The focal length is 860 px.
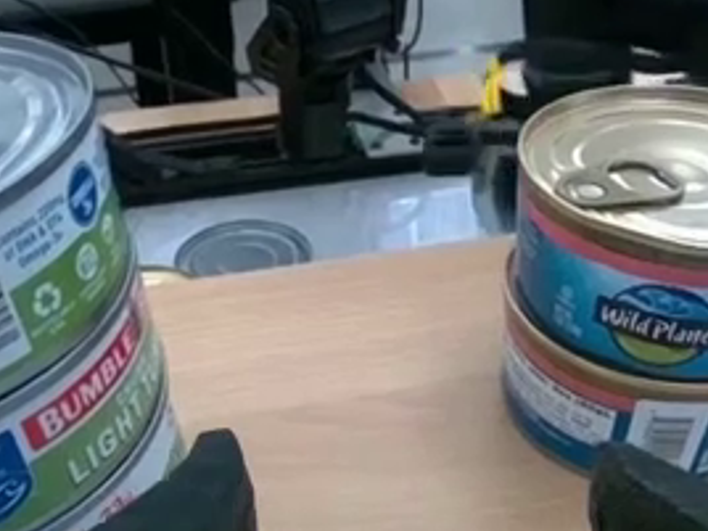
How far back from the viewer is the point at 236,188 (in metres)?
0.646

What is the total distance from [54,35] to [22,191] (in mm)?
820

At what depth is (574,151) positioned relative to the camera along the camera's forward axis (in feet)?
0.737

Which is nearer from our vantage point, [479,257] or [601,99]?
[601,99]

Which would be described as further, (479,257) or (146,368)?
(479,257)

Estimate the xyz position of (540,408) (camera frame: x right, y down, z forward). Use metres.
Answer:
(0.053, 0.041, 0.239)

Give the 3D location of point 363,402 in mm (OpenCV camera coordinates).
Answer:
(3, 44, 266)

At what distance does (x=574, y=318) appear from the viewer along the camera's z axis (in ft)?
0.701

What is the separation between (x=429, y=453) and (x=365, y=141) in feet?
1.514

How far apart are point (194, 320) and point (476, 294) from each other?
0.336ft

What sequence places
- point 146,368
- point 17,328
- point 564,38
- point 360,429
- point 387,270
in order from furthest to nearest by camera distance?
point 564,38 → point 387,270 → point 360,429 → point 146,368 → point 17,328

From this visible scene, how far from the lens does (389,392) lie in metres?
0.270

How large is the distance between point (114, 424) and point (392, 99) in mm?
573

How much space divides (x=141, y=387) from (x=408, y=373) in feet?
0.428

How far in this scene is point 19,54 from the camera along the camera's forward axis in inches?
6.32

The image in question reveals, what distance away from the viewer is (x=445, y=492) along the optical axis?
23.6cm

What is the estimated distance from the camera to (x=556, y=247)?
21.0 centimetres

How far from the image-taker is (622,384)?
0.701 feet

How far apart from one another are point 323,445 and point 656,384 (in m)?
0.097

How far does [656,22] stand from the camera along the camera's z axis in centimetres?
39.0

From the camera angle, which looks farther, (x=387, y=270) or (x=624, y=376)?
(x=387, y=270)

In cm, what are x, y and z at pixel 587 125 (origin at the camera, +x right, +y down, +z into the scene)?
(6.4, -3.8, 23.5)

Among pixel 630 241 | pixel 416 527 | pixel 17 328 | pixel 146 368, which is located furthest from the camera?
pixel 416 527
